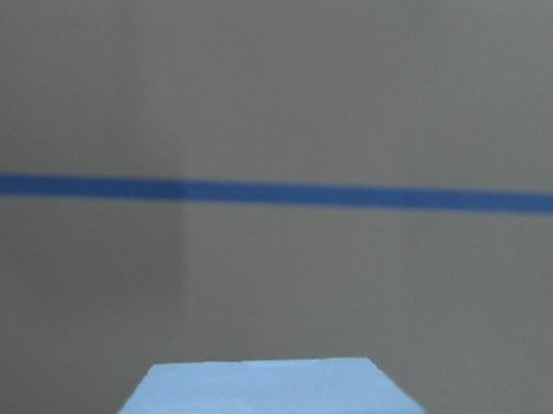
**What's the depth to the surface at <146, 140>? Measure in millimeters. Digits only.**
285

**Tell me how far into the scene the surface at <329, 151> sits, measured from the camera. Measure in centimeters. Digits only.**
29.5

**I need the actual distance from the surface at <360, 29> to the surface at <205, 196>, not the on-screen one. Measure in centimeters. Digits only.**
10.6

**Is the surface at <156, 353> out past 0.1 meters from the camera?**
yes

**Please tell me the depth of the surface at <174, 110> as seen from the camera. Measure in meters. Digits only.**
0.286

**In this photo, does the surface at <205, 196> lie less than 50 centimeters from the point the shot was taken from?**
yes

